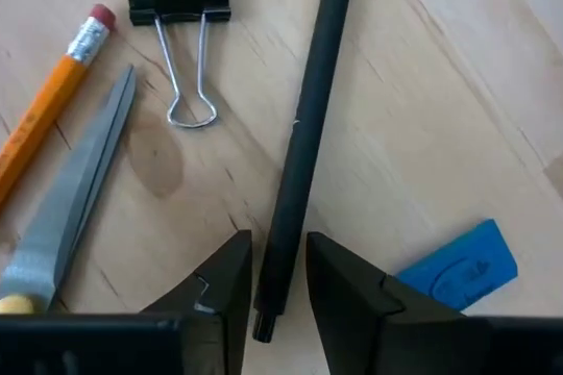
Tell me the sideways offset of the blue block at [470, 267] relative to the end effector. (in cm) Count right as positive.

6.4

